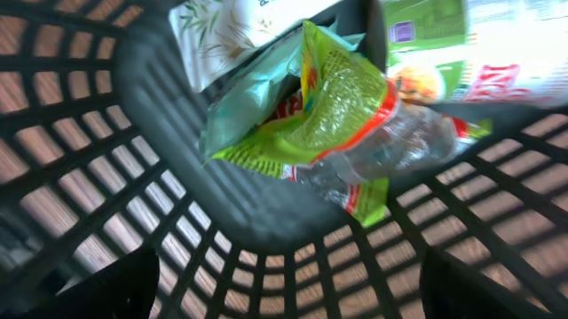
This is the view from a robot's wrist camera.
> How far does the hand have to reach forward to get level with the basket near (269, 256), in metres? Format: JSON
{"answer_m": 0.132}
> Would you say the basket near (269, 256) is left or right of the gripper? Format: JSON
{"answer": "left"}
